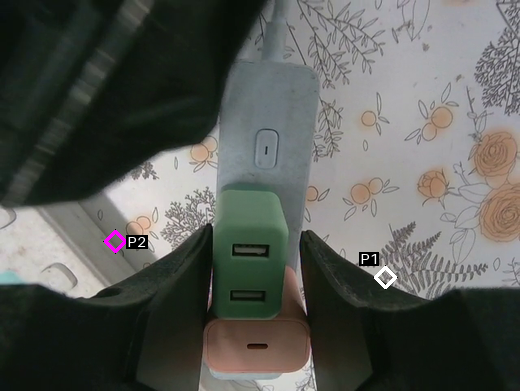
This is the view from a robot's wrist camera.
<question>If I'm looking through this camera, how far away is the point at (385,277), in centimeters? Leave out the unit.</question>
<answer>20.7</answer>
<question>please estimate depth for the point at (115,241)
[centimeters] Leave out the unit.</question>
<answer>18.5</answer>
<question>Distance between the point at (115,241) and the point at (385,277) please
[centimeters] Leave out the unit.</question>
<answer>16.9</answer>
